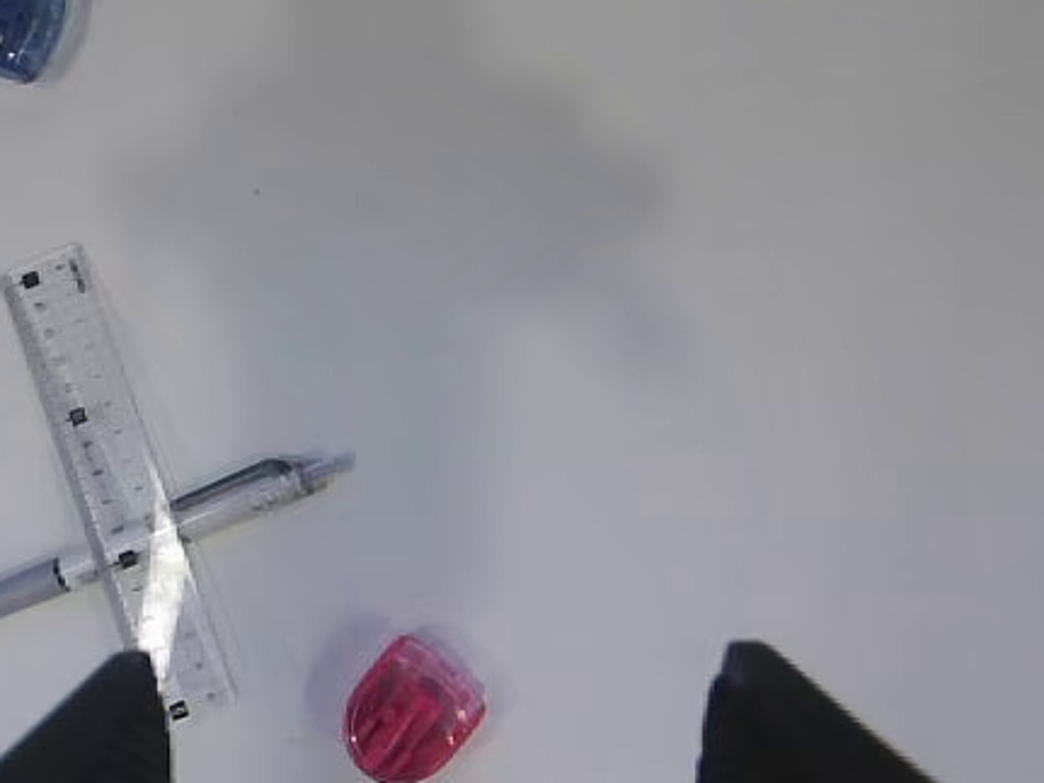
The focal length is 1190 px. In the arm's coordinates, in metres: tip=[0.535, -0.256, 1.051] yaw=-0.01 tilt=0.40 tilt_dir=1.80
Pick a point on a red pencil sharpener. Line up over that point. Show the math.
Red pencil sharpener: pixel (412, 709)
Going straight down, the gripper lands at: (492, 482)
Gap right in the picture ≈ -0.024 m
Gap up in the picture ≈ -0.068 m
Picture right, in the arm's axes = (cos(yaw), sin(yaw)) = (cos(-0.01), sin(-0.01)) = (1.000, -0.010)
Picture up, in the arm's axes = (-sin(yaw), cos(yaw)) = (0.010, 1.000)
Move = gap right × picture right + gap up × picture up = -0.024 × (1.000, -0.010) + (-0.068) × (0.010, 1.000) = (-0.025, -0.068) m
New position = tip + move = (0.535, -0.256) + (-0.025, -0.068) = (0.510, -0.324) m
Distance to move = √((-0.025)² + (-0.068)²) = 0.072 m
Lined up before moving (within 0.02 m)? 0.072 ≥ 0.02, so no
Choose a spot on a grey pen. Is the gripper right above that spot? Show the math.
Grey pen: pixel (228, 500)
Going straight down, the gripper lands at: (492, 482)
Gap right in the picture ≈ -0.084 m
Gap up in the picture ≈ -0.005 m
Picture right, in the arm's axes = (cos(yaw), sin(yaw)) = (cos(-0.01), sin(-0.01)) = (1.000, -0.010)
Picture up, in the arm's axes = (-sin(yaw), cos(yaw)) = (0.010, 1.000)
Move = gap right × picture right + gap up × picture up = -0.084 × (1.000, -0.010) + (-0.005) × (0.010, 1.000) = (-0.084, -0.004) m
New position = tip + move = (0.535, -0.256) + (-0.084, -0.004) = (0.451, -0.260) m
Distance to move = √((-0.084)² + (-0.004)²) = 0.084 m
Lined up (within 0.02 m)? 0.084 ≥ 0.02, so no
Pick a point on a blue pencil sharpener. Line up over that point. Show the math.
Blue pencil sharpener: pixel (1, 13)
Going straight down, the gripper lands at: (492, 482)
Gap right in the picture ≈ -0.158 m
Gap up in the picture ≈ 0.152 m
Picture right, in the arm's axes = (cos(yaw), sin(yaw)) = (cos(-0.01), sin(-0.01)) = (1.000, -0.010)
Picture up, in the arm's axes = (-sin(yaw), cos(yaw)) = (0.010, 1.000)
Move = gap right × picture right + gap up × picture up = -0.158 × (1.000, -0.010) + 0.152 × (0.010, 1.000) = (-0.156, 0.154) m
New position = tip + move = (0.535, -0.256) + (-0.156, 0.154) = (0.379, -0.102) m
Distance to move = √((-0.156)² + 0.154²) = 0.219 m
Lined up before moving (within 0.02 m)? 0.219 ≥ 0.02, so no
